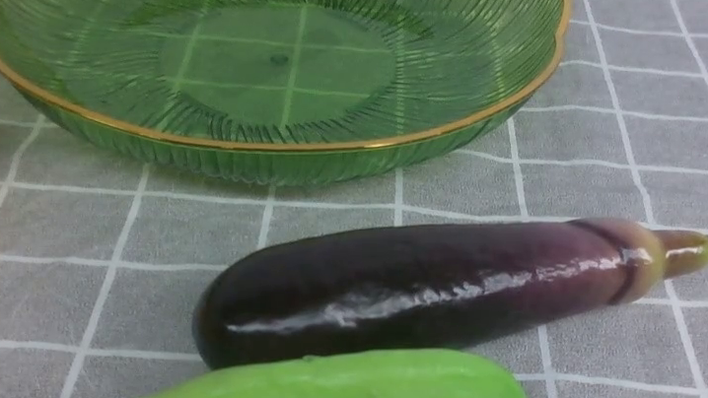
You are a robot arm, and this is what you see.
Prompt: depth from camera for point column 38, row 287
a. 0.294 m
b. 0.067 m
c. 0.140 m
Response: a

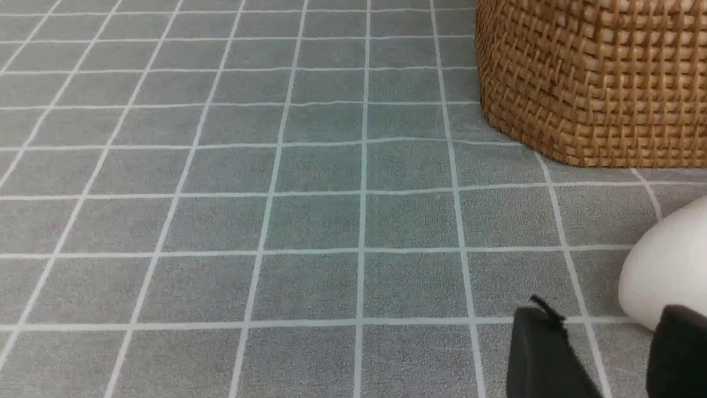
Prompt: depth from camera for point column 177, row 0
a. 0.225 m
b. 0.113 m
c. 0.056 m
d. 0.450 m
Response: d

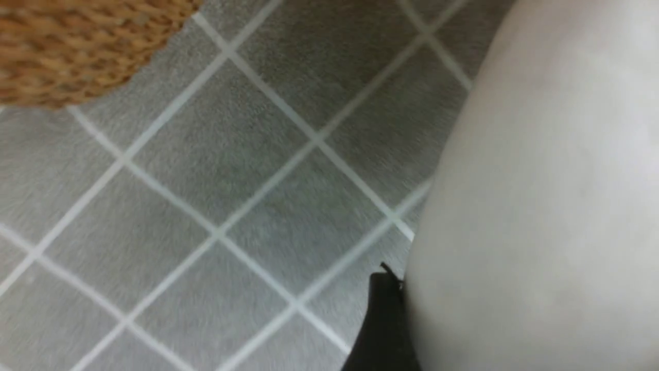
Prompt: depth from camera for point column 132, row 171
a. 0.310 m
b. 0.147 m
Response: b

